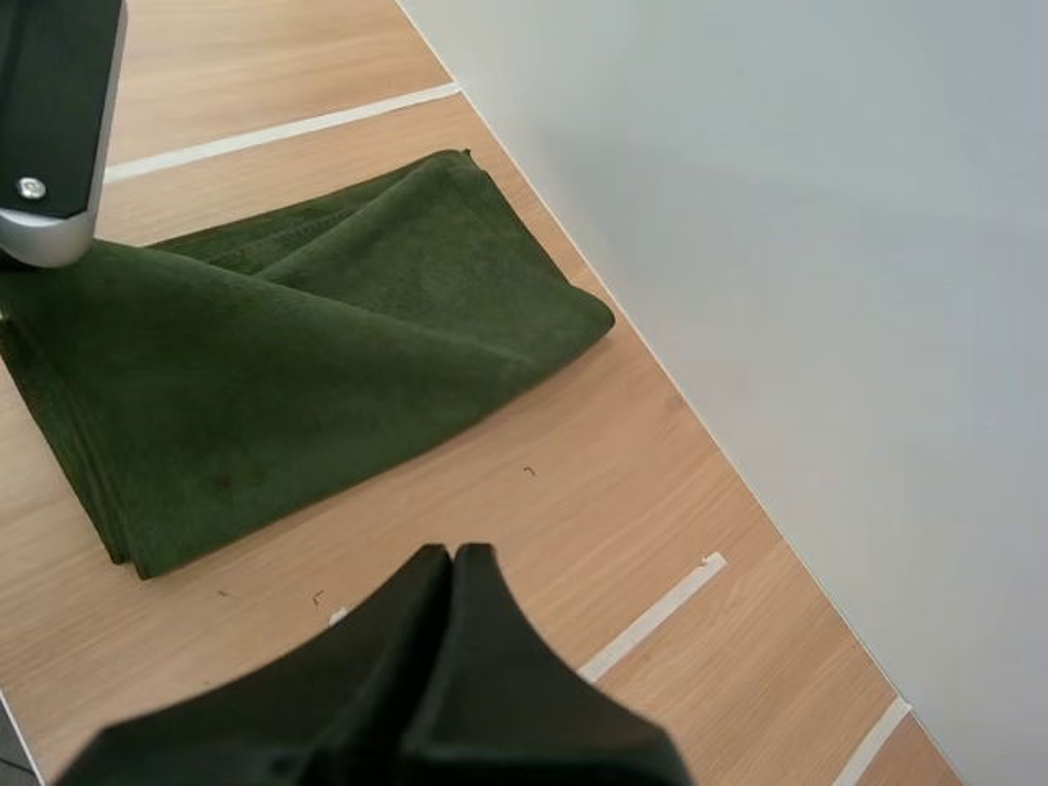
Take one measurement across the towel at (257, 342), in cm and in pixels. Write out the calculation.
Physical size ≈ 34.6 cm
Opposite edges: (46, 441), (519, 220)
Apparent size = √((519 − 46)² + (441 − 220)²) = 522 px
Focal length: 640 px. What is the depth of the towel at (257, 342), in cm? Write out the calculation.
Distance = focal length × physical size ÷ apparent size = 640 × 34.6 ÷ 522 = 42.4 cm
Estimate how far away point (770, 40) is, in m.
0.33
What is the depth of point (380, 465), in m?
0.39
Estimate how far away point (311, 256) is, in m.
0.43
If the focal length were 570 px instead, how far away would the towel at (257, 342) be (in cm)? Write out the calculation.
Distance = focal length × physical size ÷ apparent size = 570 × 34.6 ÷ 522 = 37.8 cm
